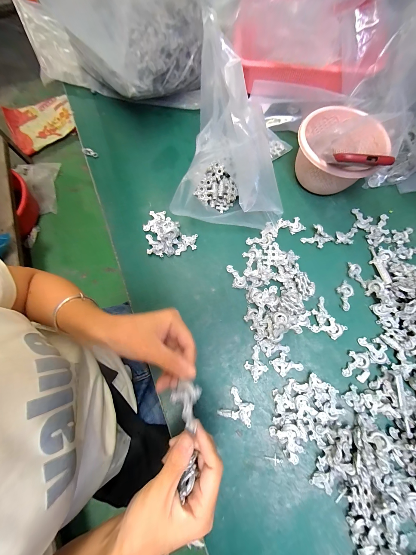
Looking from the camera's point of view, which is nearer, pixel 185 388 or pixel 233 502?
pixel 185 388

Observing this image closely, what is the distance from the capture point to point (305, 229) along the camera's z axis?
0.391 m

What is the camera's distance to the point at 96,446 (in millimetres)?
296

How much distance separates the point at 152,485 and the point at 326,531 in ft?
0.835

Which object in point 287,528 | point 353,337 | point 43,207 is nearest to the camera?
point 287,528

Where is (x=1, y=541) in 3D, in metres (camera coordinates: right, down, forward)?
(-0.147, 0.188, 0.148)

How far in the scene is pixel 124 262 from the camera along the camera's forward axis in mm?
370

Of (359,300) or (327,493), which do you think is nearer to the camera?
(327,493)

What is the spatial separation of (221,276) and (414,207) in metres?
0.420

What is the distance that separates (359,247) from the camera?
1.258 ft

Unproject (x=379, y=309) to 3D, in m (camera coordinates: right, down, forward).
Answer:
(0.283, 0.053, 0.343)

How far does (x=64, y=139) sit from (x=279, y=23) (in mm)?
1563

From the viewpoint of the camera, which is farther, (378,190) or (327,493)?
(378,190)

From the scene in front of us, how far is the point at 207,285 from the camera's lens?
0.358 meters

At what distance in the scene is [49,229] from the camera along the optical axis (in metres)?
1.212

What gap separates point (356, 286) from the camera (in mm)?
363

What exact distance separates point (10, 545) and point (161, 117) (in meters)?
0.656

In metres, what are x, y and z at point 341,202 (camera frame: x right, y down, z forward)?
(0.270, -0.151, 0.420)

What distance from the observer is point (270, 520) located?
0.261m

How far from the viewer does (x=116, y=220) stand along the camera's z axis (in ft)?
1.312

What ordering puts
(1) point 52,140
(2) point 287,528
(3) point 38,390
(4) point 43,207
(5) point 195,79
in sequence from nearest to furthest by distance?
(3) point 38,390
(2) point 287,528
(5) point 195,79
(4) point 43,207
(1) point 52,140

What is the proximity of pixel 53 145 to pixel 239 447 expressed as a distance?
6.310ft

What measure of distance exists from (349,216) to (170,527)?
50.4 centimetres
